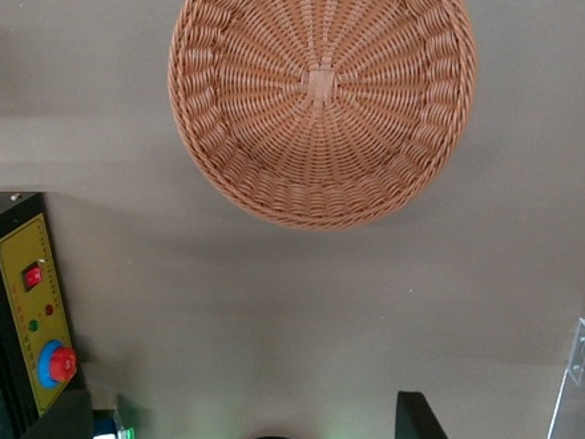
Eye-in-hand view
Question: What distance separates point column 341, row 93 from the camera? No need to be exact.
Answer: Depth: 0.54 m.

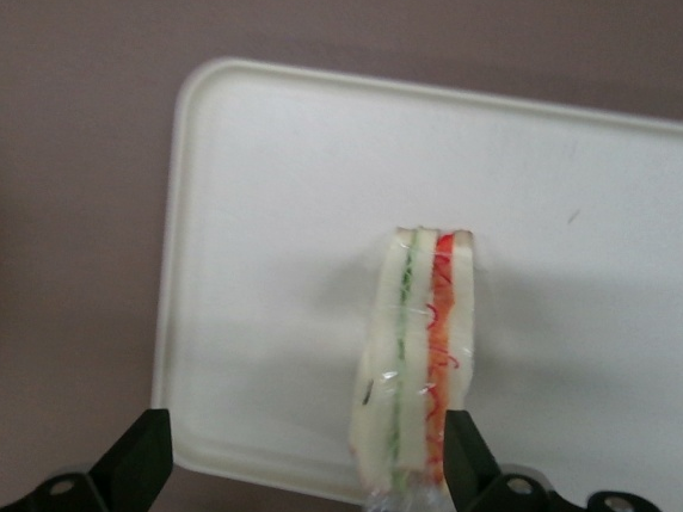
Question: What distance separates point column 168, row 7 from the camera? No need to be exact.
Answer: Depth: 0.28 m.

